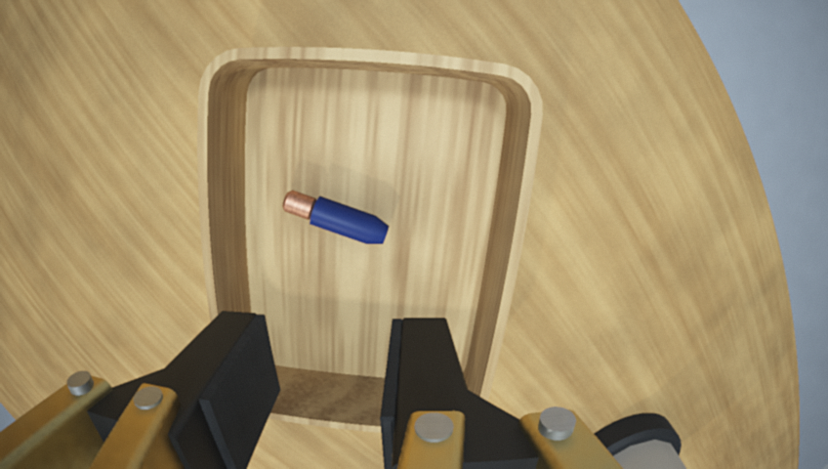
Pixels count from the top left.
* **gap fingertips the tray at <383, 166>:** 10.9 centimetres.
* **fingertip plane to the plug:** 9.3 centimetres.
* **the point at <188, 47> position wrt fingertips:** Left: 9.1 centimetres, up: 8.2 centimetres, forward: 10.8 centimetres.
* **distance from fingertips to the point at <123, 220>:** 17.8 centimetres.
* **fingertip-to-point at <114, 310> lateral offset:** Left: 16.9 centimetres.
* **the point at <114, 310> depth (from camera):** 19.8 centimetres.
